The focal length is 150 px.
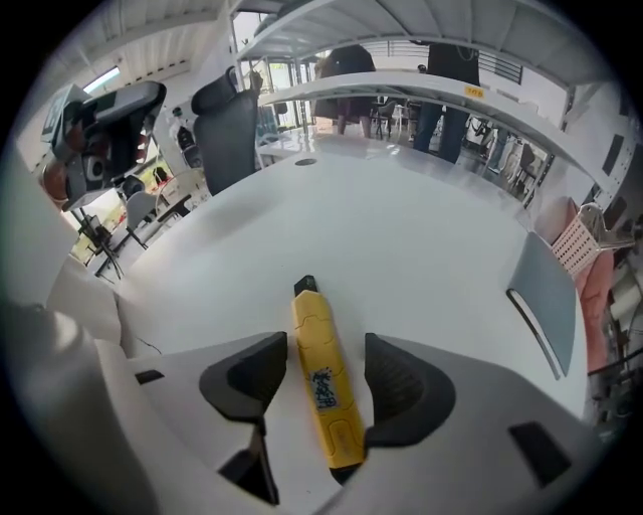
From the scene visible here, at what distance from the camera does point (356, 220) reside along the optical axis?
0.216m

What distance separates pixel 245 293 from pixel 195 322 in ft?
0.233

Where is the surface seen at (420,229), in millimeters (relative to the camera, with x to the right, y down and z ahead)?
(140, -43, 199)

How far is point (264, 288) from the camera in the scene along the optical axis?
157mm

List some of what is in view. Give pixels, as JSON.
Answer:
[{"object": "knife", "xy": [322, 387]}]

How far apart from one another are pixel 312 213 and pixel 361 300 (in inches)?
6.01

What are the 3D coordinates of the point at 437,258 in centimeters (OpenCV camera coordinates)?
(14.4, -0.2, 16.9)

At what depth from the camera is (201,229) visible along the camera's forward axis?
23.3cm

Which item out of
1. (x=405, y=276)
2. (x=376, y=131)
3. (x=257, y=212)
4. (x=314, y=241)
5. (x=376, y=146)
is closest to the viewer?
(x=405, y=276)

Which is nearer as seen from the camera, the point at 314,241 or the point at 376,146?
the point at 314,241

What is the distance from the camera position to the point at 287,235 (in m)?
0.204

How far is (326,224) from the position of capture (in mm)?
213

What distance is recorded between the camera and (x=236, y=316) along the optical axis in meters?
0.138

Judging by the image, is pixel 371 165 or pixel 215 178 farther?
pixel 215 178

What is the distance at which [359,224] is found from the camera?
0.210 meters

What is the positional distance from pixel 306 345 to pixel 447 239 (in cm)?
22.8

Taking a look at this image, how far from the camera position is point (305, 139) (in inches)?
48.98

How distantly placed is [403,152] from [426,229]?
3.885 feet
